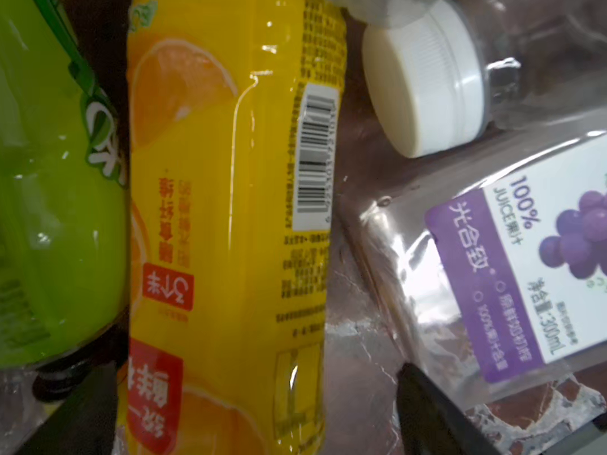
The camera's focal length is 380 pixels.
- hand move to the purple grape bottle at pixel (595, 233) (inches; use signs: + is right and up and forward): (+3.8, +1.0, +1.0)
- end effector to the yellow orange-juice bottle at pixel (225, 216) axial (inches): 0.6
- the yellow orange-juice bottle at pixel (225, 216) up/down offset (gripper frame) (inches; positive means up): +1.5
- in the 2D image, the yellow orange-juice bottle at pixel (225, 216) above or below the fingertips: above
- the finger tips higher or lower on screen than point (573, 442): higher
